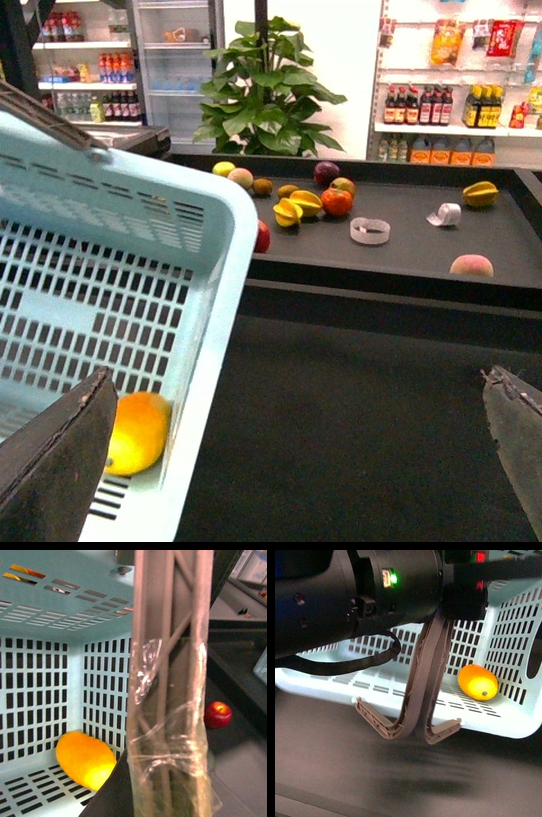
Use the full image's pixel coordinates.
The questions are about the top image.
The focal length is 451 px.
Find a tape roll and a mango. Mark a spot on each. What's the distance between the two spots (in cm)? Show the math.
Tape roll: pixel (368, 231), depth: about 117.3 cm
Mango: pixel (134, 432), depth: about 40.5 cm
Gap in the image plane: about 48.1 cm
Depth gap = 117.3 - 40.5 = 76.8 cm
Distance = sqrt(gap in the image plane^2 + depth gap^2) = sqrt(48.1^2 + 76.8^2) = 90.6 cm
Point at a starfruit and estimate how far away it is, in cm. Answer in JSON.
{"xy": [479, 195], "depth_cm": 131.9}
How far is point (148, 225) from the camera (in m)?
0.393
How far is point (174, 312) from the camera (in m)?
0.506
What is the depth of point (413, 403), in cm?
64.6
